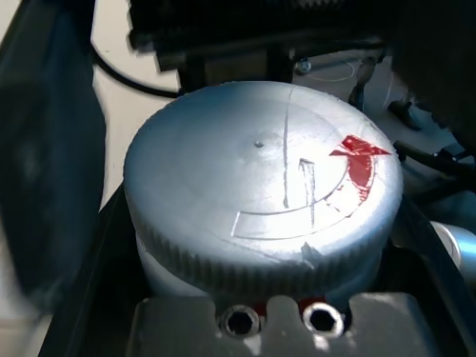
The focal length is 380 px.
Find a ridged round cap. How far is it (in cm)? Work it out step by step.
Position in the image: (263, 186)
Opposite edges: (125, 188), (401, 188)
Apparent size = 401 − 125 = 276 px
Real size ≈ 6.0 cm
Depth = focal length × real size / apparent size = 380 × 6.0 / 276 = 8.3 cm
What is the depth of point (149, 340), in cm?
6.3
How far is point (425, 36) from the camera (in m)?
0.091
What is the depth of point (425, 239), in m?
0.084
